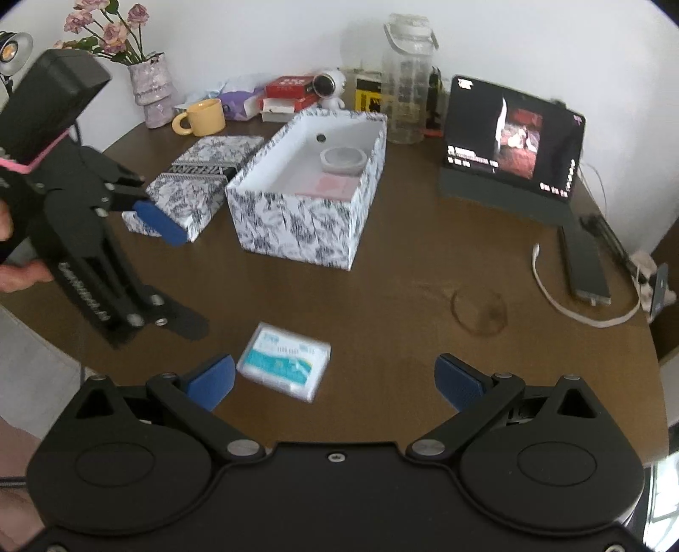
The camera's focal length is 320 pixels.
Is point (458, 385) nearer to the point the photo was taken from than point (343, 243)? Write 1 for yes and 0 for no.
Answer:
1
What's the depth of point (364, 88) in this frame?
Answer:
0.620 m.
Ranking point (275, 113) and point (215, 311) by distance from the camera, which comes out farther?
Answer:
Point (275, 113).
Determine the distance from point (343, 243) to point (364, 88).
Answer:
0.483 m.
